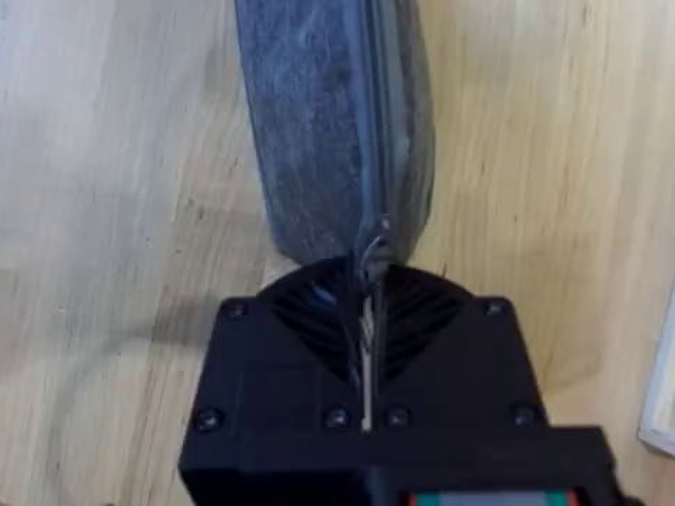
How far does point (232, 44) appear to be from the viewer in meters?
0.255

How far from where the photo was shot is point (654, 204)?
278mm

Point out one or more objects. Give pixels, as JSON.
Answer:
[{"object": "pouch", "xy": [317, 128]}]

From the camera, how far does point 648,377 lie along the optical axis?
10.82 inches

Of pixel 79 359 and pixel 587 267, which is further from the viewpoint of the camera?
pixel 587 267

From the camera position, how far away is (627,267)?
10.83 inches

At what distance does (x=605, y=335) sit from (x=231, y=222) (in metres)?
0.207

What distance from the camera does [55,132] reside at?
24.6 centimetres

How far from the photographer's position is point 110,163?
24.8 cm

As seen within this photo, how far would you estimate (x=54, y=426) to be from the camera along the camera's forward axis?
24.3 cm

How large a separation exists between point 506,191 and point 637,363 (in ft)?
0.391

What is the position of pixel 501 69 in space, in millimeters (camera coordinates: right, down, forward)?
(88, -99, 270)

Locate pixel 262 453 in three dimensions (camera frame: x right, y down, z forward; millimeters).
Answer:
(-15, 40, 104)

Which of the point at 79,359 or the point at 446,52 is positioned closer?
the point at 79,359

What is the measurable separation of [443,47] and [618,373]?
0.199 metres

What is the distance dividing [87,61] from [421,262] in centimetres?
18.8

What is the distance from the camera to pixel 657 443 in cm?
25.7
